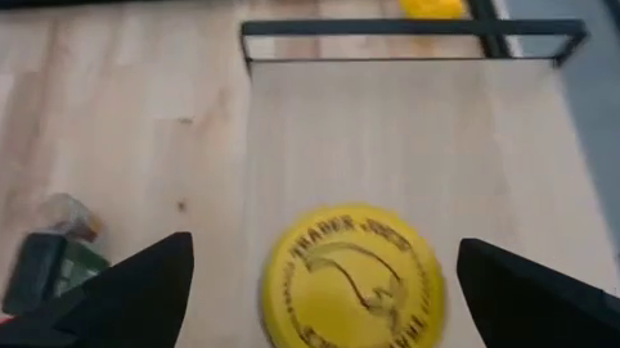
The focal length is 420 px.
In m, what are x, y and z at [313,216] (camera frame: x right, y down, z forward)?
(0.001, 0.012, 0.113)

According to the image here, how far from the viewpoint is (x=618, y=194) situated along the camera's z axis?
1.233m

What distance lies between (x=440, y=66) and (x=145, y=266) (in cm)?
24.0

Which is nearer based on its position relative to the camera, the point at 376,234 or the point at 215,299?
the point at 376,234

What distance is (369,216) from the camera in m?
0.113

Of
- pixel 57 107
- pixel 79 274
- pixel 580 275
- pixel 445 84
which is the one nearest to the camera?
pixel 580 275

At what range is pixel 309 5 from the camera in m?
0.492

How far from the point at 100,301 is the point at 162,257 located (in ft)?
0.068

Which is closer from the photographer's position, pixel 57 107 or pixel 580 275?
pixel 580 275

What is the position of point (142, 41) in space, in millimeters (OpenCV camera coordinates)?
(-193, -151, 468)

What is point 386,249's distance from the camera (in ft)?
0.355

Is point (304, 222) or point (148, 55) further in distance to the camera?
point (148, 55)

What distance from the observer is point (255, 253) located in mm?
218

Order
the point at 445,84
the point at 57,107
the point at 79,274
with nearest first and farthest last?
the point at 445,84 → the point at 79,274 → the point at 57,107

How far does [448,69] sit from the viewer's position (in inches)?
10.68

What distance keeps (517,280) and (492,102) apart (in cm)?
20.1

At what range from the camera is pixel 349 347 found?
0.320ft

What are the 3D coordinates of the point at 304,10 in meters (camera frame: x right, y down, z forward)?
(-0.008, -0.191, 0.489)

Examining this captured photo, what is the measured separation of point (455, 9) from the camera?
1.446 feet

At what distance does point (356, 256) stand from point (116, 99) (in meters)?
0.407

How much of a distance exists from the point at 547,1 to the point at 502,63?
5.162 feet

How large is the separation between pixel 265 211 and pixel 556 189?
0.162m

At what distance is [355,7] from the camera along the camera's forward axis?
492 millimetres
